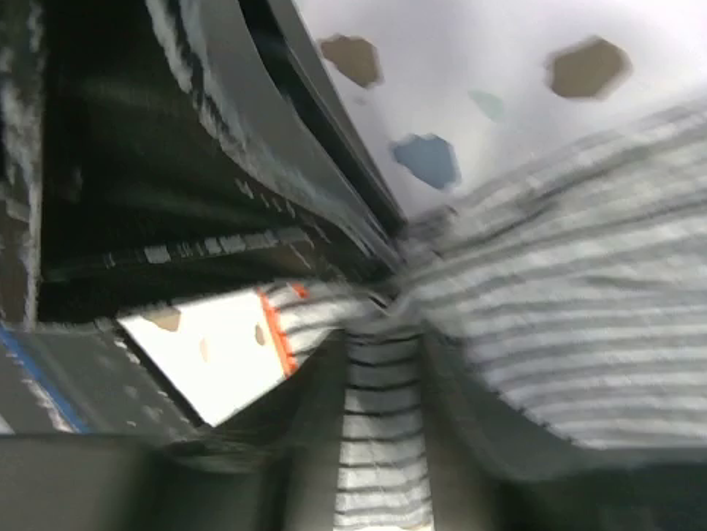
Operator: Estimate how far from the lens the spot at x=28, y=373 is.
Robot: Approximately 267 mm
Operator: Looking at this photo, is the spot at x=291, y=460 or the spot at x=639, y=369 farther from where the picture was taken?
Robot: The spot at x=639, y=369
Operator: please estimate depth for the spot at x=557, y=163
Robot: Approximately 129 mm
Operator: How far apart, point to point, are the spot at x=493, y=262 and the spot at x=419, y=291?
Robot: Approximately 20 mm
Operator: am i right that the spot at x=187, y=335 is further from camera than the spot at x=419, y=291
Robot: Yes
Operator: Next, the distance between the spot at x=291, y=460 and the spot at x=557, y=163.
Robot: Approximately 92 mm
